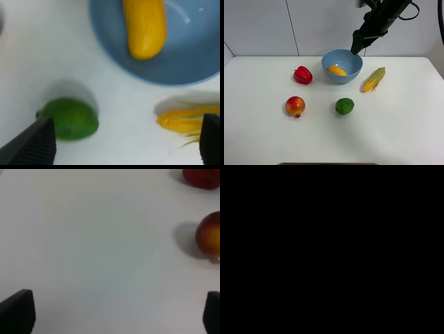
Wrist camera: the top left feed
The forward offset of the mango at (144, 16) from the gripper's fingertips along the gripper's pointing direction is 19 cm.
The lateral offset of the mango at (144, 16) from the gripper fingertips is 2 cm right.
